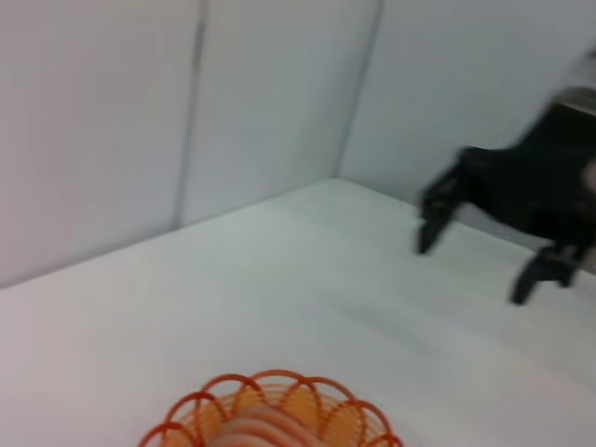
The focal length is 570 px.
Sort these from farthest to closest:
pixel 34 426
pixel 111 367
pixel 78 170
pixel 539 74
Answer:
pixel 539 74 > pixel 78 170 > pixel 111 367 > pixel 34 426

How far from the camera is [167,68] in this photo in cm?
50.8

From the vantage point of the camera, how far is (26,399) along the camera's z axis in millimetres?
349

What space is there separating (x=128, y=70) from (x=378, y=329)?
31.1 centimetres

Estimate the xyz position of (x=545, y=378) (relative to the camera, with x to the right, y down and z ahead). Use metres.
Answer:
(0.220, 0.133, 0.498)

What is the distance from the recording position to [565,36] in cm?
72.3

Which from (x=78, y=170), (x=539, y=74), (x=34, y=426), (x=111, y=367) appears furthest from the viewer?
(x=539, y=74)

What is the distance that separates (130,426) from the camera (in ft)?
1.136

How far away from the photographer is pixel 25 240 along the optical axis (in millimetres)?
451

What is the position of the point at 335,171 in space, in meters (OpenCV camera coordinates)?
(0.070, -0.088, 0.911)

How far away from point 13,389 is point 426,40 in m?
0.678

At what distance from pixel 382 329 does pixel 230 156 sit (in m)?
0.265

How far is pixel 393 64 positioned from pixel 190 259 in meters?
0.455

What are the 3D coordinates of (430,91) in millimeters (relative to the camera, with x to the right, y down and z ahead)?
(199, -193, 816)

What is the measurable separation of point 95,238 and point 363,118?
491 millimetres

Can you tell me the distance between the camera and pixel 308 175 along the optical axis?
32.92 inches

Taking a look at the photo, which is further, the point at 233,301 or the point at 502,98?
the point at 502,98

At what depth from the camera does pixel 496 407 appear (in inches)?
17.49

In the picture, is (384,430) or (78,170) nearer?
(384,430)

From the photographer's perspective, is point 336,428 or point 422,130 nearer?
point 336,428

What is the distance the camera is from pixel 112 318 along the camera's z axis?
1.453 feet

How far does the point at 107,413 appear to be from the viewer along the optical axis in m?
0.352

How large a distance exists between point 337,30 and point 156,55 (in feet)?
1.060
